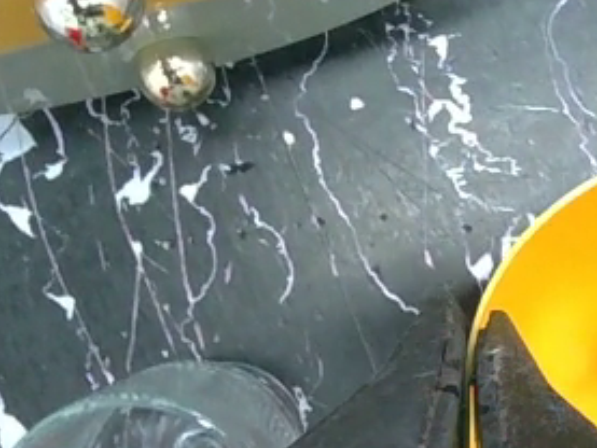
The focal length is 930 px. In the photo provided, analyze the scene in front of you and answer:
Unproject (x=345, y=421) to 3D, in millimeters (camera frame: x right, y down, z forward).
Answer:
(5, 20, 97)

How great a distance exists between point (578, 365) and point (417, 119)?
155 mm

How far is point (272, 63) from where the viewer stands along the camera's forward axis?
34.1 centimetres

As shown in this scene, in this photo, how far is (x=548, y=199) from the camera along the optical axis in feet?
1.072

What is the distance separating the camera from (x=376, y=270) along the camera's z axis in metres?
0.333

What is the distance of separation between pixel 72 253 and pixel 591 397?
206 mm

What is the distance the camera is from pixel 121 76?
0.299 meters

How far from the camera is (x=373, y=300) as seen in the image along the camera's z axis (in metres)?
0.333

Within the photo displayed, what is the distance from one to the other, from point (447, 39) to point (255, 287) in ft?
0.367

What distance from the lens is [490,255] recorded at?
1.077ft

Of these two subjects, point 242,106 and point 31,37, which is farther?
point 242,106

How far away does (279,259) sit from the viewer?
0.338 metres

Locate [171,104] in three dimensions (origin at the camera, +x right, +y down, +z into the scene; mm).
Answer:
(-36, -35, 286)

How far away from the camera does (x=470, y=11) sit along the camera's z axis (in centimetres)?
33.2

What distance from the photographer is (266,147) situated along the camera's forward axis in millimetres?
340

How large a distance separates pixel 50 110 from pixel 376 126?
114mm

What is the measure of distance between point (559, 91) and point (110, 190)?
163 mm

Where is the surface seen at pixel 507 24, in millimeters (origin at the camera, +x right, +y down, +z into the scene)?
(76, -72, 330)
